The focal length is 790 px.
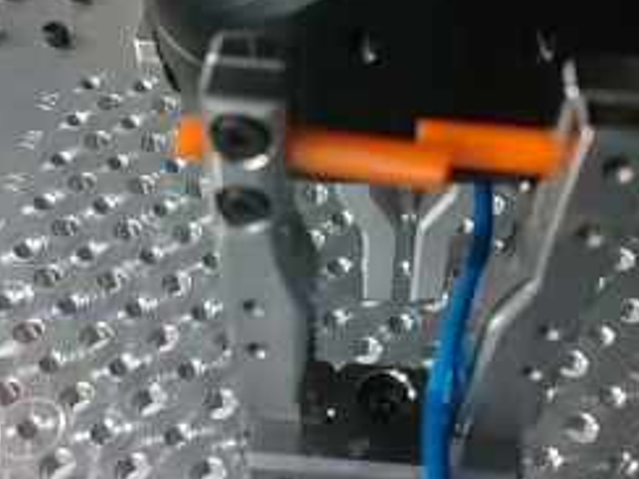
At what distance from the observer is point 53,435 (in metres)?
0.219

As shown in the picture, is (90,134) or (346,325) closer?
(346,325)

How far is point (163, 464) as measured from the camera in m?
0.213

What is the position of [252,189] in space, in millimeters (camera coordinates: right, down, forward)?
(-5, -4, 58)

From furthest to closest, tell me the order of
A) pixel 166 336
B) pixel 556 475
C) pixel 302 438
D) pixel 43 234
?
1. pixel 43 234
2. pixel 166 336
3. pixel 556 475
4. pixel 302 438

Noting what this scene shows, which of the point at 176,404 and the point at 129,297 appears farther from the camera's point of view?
the point at 129,297

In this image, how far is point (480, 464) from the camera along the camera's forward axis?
83 mm

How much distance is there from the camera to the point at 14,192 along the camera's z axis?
274mm

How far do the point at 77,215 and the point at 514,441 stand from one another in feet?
0.690

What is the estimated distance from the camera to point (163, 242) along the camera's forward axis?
0.259 metres

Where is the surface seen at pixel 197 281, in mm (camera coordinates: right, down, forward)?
(-38, 13, 250)

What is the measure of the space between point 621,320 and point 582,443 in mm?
44

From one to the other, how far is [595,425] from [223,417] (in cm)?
10.3

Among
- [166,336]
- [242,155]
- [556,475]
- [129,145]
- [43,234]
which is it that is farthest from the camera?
[129,145]

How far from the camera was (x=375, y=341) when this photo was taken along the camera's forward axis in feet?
0.772

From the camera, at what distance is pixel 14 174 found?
27.9 centimetres

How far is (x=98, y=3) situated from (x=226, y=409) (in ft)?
0.650

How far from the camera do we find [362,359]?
9.11 inches

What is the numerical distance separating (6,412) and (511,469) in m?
0.178

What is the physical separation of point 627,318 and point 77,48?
0.752 feet

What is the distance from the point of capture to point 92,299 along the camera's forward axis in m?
0.246

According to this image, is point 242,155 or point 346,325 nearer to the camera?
point 242,155

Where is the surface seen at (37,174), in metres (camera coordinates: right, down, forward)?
(-0.097, -0.023, 0.279)
